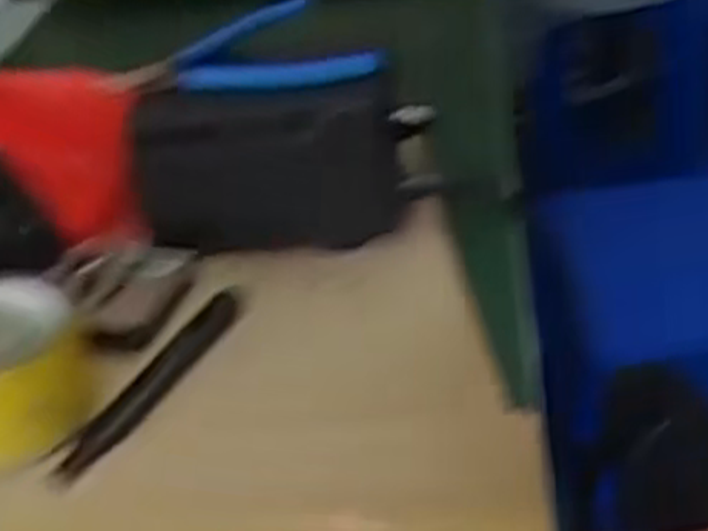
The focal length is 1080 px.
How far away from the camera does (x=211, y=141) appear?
0.579 meters

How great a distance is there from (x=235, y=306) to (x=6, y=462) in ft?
0.427

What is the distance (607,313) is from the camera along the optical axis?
1437 millimetres

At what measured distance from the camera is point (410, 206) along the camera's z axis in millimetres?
603

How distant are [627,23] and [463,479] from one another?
1.468 metres

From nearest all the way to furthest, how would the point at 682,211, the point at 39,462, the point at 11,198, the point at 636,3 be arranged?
the point at 39,462, the point at 11,198, the point at 682,211, the point at 636,3

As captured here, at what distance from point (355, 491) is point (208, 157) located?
21.3 cm

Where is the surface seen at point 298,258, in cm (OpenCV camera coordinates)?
(-3.0, -0.4, 60.7)

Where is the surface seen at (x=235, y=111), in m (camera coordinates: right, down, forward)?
(-0.061, -0.081, 0.574)

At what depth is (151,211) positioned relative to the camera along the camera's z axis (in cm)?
61.0

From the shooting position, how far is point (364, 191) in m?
0.590

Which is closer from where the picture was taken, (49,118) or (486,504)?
(486,504)

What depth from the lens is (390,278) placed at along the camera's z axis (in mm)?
573

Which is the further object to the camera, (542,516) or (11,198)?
(11,198)

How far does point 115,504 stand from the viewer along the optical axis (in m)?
0.441

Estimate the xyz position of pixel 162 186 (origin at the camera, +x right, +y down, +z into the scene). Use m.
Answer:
(-0.102, -0.043, 0.598)

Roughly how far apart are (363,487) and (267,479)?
0.130ft

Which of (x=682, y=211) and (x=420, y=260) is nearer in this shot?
(x=420, y=260)

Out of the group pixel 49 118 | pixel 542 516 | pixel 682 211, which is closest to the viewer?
pixel 542 516

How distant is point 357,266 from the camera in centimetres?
59.0

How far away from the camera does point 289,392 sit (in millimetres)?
500

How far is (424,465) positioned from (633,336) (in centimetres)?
106.9

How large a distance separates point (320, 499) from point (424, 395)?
0.074m
